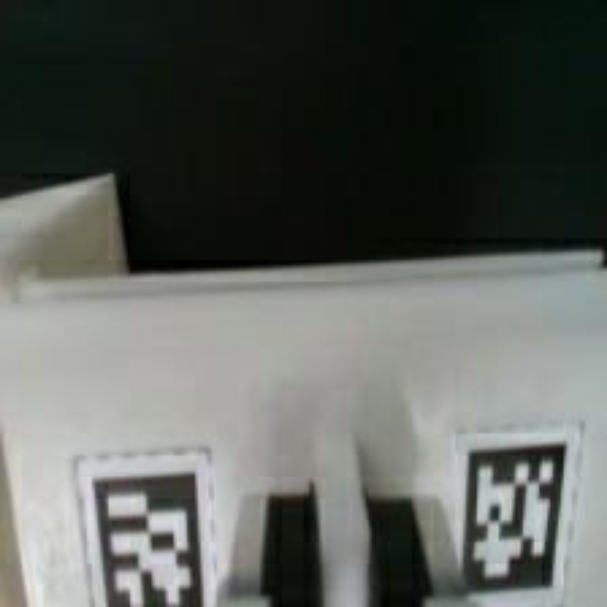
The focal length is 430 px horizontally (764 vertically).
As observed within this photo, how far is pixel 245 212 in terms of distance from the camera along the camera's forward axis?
0.454 ft

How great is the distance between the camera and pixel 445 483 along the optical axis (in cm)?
11.9

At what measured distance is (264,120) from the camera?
0.134 m

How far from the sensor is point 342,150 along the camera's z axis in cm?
13.6

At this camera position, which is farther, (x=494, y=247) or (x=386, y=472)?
(x=494, y=247)

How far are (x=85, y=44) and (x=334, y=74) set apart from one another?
75 mm

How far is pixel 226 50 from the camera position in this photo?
0.426ft

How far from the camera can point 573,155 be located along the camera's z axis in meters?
0.139

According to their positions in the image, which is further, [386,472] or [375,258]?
[375,258]

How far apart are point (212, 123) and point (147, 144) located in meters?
0.021

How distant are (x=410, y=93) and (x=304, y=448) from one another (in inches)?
2.75

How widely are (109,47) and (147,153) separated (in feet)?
0.065

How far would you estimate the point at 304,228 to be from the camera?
0.140 m

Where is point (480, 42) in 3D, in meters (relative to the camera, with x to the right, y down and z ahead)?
(0.053, -0.044, 0.132)

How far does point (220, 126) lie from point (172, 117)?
0.015m

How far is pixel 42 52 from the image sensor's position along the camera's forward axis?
128 millimetres

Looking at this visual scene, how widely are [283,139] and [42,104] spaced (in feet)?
0.240

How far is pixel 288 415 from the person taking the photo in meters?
0.113

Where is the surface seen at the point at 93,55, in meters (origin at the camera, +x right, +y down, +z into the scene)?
(-0.064, -0.041, 0.129)

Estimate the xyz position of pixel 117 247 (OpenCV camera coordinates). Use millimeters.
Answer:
(-60, -9, 135)
